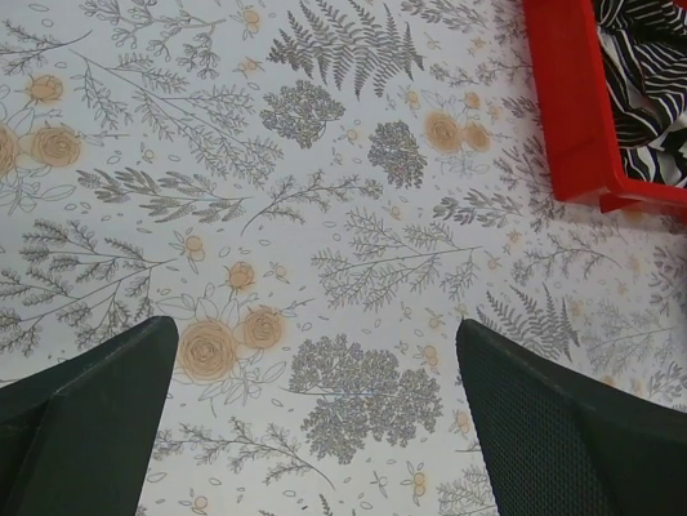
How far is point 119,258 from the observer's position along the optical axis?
311 millimetres

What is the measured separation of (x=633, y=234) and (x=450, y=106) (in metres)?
0.264

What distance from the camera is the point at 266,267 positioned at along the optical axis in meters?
0.357

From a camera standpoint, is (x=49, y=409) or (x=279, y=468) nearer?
(x=49, y=409)

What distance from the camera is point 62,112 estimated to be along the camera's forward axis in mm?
315

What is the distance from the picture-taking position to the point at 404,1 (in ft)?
1.588

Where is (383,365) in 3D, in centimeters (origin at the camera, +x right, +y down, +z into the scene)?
(3.0, 8.2, 38.4)

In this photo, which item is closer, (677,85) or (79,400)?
(79,400)

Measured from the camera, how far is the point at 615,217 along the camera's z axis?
56.2 centimetres

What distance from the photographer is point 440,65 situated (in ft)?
1.596

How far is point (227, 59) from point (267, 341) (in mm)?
213

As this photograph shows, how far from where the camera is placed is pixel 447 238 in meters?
0.443

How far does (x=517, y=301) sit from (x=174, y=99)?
334mm

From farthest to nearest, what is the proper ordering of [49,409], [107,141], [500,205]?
[500,205]
[107,141]
[49,409]

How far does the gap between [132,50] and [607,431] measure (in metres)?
0.371

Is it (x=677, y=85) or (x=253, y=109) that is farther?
(x=677, y=85)

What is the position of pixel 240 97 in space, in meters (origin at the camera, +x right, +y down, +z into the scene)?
(-0.078, -0.120, 0.378)

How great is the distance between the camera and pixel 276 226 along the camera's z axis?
0.368m

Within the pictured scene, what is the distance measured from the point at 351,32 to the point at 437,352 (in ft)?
0.929

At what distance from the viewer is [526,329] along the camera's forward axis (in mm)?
462

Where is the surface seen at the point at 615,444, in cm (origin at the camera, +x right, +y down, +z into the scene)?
(3.8, 2.6, 7.1)

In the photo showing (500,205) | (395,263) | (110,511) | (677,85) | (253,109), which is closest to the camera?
(110,511)

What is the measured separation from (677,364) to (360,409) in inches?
15.54
